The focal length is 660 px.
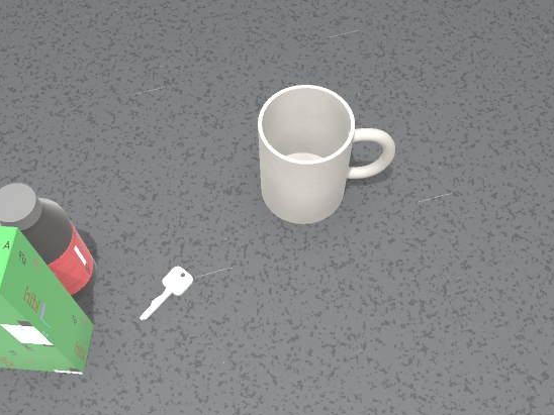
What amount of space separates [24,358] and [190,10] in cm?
39.1

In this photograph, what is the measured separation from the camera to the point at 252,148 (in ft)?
1.991

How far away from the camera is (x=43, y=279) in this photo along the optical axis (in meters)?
0.417

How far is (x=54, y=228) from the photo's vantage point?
45.9 centimetres

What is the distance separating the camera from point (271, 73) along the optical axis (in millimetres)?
649

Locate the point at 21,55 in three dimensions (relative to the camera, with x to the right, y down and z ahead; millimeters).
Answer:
(-256, -153, 662)

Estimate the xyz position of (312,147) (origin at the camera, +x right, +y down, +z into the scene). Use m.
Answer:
(0.032, -0.053, 0.590)

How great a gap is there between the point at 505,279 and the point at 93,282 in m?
0.338

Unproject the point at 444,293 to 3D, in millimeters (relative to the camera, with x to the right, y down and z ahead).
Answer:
(136, 70, 539)

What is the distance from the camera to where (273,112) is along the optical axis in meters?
0.528

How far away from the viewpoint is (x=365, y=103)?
631 mm

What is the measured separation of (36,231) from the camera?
0.449 metres

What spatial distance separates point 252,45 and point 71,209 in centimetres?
24.3

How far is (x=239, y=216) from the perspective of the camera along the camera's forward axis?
1.881 ft

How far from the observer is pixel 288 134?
1.873 ft
